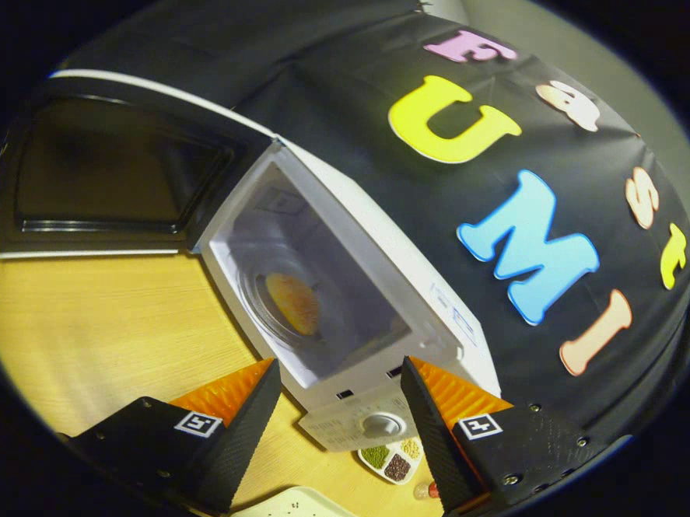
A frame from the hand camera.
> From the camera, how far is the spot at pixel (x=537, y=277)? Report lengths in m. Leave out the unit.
0.477
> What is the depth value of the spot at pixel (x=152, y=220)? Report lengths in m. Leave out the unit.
0.252
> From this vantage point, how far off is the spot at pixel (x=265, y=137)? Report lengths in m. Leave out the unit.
0.245
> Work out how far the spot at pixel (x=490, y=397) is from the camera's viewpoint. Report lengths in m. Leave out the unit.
0.084
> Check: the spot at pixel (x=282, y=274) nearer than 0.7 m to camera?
yes
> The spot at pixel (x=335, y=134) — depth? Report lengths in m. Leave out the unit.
0.618
